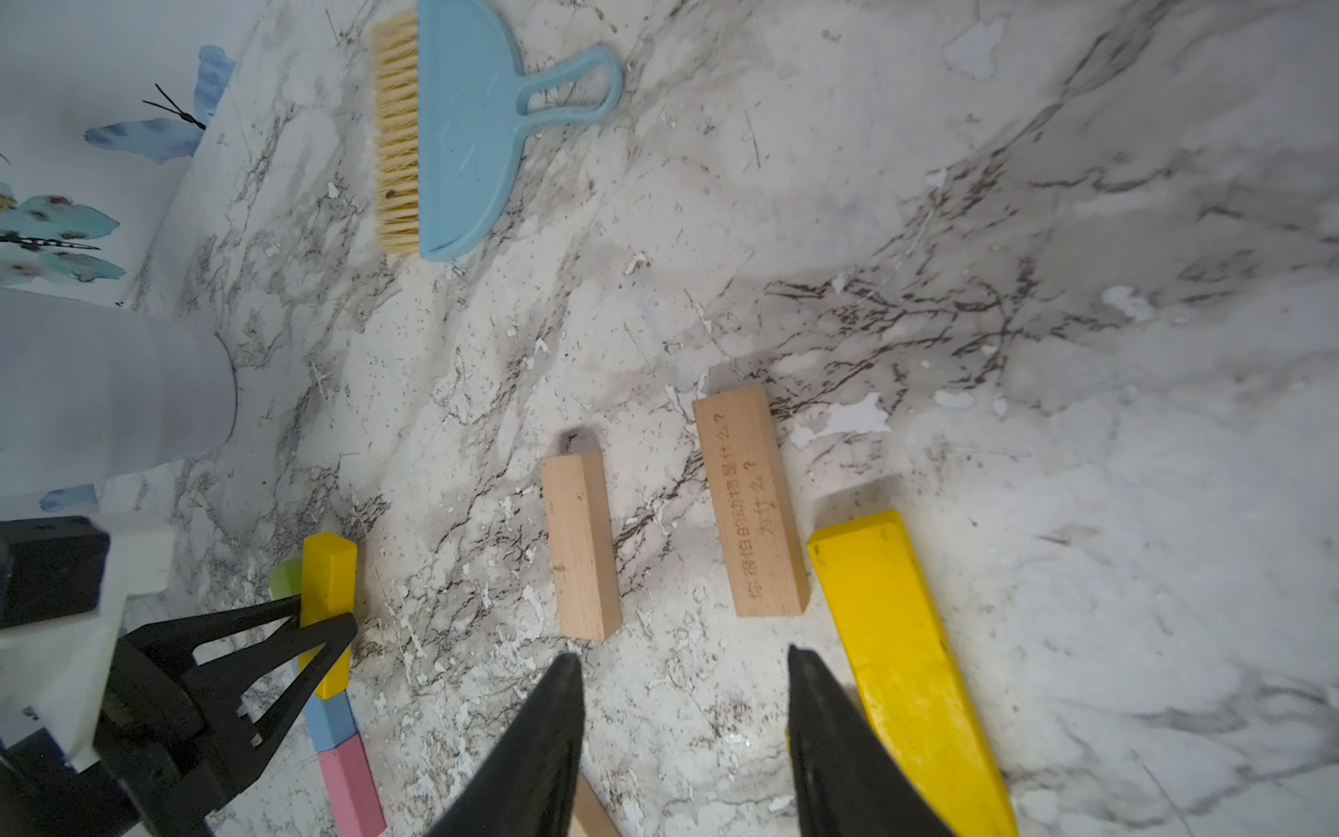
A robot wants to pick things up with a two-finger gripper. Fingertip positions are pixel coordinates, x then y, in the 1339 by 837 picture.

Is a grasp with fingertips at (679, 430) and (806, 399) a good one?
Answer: Yes

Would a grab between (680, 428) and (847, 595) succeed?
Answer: No

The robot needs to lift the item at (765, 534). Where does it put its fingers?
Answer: [[697, 506], [819, 488]]

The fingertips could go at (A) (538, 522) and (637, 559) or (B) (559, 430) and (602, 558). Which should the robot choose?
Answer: A

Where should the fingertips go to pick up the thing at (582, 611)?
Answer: [[580, 435], [591, 642]]

